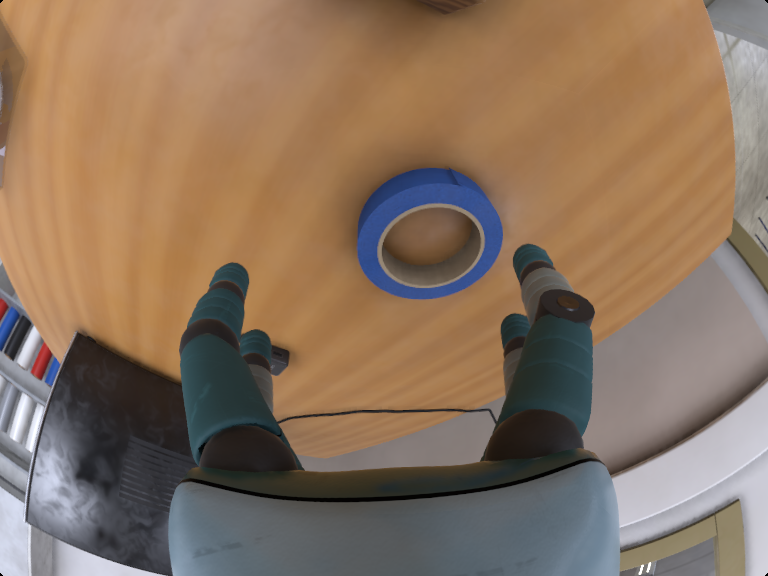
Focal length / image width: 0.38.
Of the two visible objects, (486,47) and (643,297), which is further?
(643,297)

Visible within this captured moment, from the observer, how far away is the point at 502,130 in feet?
0.54

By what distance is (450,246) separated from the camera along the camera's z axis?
24.2cm

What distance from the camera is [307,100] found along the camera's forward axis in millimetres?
148

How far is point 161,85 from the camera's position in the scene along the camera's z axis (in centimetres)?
11.8

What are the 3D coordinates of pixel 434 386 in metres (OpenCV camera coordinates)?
(0.085, 0.167, 0.463)

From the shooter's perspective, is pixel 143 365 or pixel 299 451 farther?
pixel 299 451

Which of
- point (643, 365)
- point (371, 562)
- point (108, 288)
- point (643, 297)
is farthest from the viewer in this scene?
point (643, 365)

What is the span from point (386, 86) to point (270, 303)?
0.23 meters

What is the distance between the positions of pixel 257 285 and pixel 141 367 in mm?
387

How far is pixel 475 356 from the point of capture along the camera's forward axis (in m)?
0.39

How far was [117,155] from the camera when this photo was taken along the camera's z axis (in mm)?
144

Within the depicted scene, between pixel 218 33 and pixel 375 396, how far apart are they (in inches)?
20.36

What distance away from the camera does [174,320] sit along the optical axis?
30.1 cm

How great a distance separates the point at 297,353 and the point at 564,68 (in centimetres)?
40.6

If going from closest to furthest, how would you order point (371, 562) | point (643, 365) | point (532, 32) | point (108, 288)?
1. point (371, 562)
2. point (532, 32)
3. point (108, 288)
4. point (643, 365)

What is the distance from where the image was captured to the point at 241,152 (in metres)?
0.17

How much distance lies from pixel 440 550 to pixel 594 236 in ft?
1.02

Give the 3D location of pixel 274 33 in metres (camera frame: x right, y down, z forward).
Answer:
(-0.064, -0.148, 0.112)

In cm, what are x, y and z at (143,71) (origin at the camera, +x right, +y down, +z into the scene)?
(-16.3, -14.7, 10.5)

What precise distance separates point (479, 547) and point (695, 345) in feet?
2.16

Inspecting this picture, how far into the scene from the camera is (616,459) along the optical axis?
0.36 m
